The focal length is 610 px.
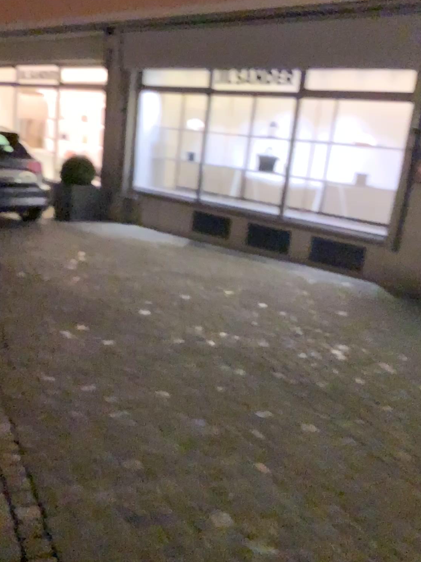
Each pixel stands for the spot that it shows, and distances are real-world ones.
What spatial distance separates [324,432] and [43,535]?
157 cm

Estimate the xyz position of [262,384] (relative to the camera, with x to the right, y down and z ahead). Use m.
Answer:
(0.32, 0.64, 3.74)

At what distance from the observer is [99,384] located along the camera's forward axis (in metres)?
3.53

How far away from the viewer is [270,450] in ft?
9.54

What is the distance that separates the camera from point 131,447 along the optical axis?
9.22 feet

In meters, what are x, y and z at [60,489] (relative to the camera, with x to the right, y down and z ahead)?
(-0.60, 0.84, 2.41)

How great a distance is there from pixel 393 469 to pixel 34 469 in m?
1.61

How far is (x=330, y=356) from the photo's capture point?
14.4 feet

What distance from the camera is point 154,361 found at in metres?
3.98

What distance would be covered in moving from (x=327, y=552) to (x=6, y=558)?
1.11m

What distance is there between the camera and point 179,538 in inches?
85.6

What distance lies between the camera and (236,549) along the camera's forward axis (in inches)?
84.0

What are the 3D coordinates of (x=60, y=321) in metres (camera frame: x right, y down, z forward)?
(-1.14, 0.31, 4.62)

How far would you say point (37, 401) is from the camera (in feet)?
10.6

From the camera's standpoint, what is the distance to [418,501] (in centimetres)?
254
